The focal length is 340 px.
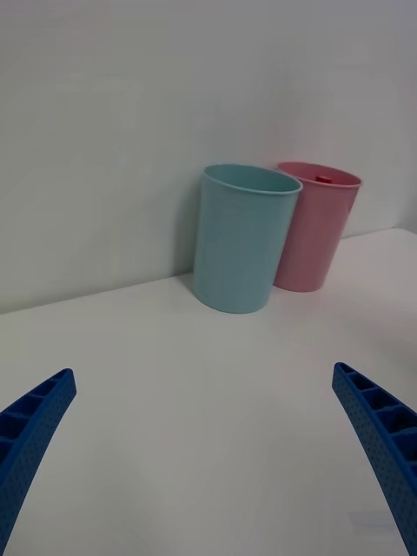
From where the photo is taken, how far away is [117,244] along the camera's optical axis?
23.28 inches

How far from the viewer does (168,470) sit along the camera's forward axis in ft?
1.161

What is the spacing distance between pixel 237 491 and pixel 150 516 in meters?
0.089

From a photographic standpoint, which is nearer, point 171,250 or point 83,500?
point 83,500

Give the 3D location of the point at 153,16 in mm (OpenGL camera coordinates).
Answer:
(-71, 349, -446)

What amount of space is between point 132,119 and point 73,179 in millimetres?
124

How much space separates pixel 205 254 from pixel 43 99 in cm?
31.4

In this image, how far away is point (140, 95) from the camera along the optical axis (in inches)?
19.22

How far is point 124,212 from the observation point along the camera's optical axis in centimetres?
56.9

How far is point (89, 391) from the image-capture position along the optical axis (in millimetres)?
428

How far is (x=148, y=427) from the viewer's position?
15.50 inches

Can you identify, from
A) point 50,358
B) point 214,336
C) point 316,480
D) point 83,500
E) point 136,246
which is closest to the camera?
point 83,500

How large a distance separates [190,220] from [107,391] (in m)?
0.346

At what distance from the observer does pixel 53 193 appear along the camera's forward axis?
49.4 centimetres

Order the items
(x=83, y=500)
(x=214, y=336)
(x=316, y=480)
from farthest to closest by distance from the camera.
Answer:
(x=214, y=336)
(x=316, y=480)
(x=83, y=500)

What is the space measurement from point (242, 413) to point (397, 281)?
555 mm

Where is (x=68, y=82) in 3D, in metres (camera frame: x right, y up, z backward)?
(-0.179, 0.254, -0.436)

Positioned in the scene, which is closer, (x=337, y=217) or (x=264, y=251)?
(x=264, y=251)

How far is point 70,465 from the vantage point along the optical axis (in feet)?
1.139

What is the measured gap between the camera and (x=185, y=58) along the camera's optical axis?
49.4 cm

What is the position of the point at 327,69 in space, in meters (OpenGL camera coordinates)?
(0.225, 0.396, -0.634)

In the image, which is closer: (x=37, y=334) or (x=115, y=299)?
(x=37, y=334)

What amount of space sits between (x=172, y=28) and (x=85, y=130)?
0.606ft
